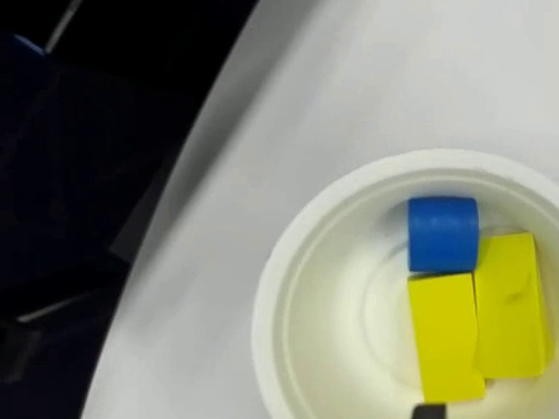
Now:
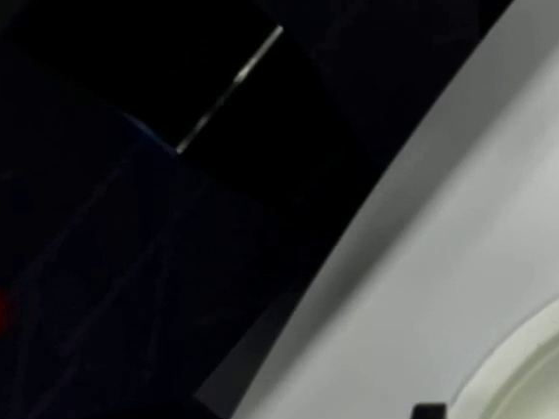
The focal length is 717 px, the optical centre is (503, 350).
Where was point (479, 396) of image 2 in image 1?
[290, 250]
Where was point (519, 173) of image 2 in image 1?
[316, 79]
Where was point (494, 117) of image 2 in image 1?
[292, 36]
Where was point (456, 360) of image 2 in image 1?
[287, 223]
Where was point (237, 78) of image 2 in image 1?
out of view
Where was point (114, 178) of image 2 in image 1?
out of view
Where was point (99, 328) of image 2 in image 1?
out of view
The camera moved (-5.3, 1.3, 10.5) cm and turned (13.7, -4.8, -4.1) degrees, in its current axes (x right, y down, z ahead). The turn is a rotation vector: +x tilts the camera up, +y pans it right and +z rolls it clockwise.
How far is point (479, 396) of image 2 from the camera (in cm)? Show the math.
In image 1: (290, 250)
Lens distortion: small
Without the rotation = (290, 250) rotated by (-13.7, 4.8, 4.1) degrees = (357, 410)
Shift in x = 357 - 479 = -122 px
Pixels from centre = 357 - 503 = -146 px
Depth = (focal length × move right - pixels from centre × move ahead) / shift = (717 × (-5.3) - (-146) × 10.5) / (-122) = (-3800.1 - (-1533)) / (-122) = -2267.1 / (-122) = 18.6 cm
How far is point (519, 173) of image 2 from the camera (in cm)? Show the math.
In image 1: (316, 79)
Lens distortion: small
Without the rotation = (316, 79) rotated by (-13.7, 4.8, 4.1) degrees = (400, 255)
Shift in x = 400 - 519 = -119 px
Pixels from centre = 400 - 503 = -103 px
Depth = (focal length × move right - pixels from centre × move ahead) / shift = (717 × (-5.3) - (-103) × 10.5) / (-119) = (-3800.1 - (-1081.5)) / (-119) = -2718.6 / (-119) = 22.8 cm
